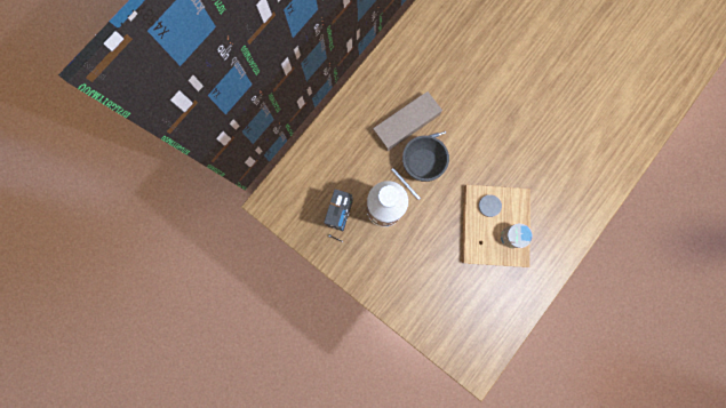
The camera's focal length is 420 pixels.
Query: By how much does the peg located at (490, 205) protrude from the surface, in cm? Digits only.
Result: 1.0
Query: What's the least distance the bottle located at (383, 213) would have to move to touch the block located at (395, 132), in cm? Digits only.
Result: 7.5
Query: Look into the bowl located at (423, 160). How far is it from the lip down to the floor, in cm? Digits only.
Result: 3.5
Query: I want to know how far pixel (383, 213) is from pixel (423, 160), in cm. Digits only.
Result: 17.6
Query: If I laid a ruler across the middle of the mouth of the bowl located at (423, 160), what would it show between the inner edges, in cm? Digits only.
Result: 7.3
